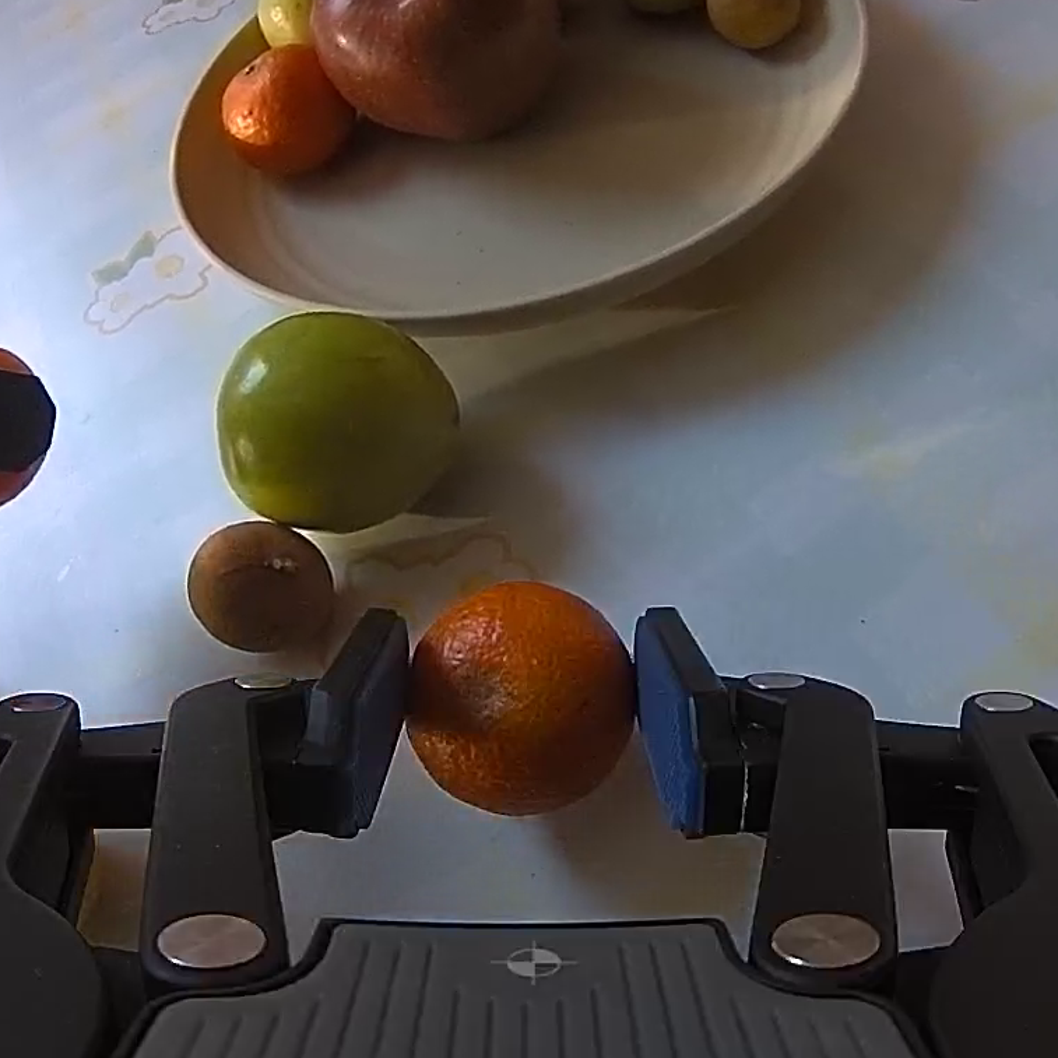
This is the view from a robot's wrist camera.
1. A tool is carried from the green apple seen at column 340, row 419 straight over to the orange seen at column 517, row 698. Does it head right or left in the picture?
Right
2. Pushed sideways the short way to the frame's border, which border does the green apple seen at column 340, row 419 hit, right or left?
Left
